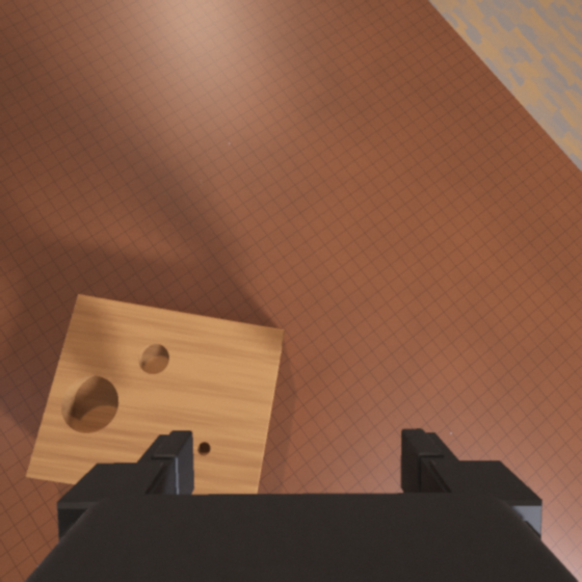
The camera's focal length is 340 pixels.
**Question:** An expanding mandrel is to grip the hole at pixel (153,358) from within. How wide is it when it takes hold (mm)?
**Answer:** Around 15 mm.

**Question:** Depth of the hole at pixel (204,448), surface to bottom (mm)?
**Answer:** Around 5 mm.

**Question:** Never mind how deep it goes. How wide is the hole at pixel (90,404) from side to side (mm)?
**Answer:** Around 26 mm.

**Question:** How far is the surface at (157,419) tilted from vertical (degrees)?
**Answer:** Around 90 degrees.

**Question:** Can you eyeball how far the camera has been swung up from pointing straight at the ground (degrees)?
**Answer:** Around 11 degrees.

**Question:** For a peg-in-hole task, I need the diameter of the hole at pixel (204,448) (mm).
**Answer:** Around 6 mm.

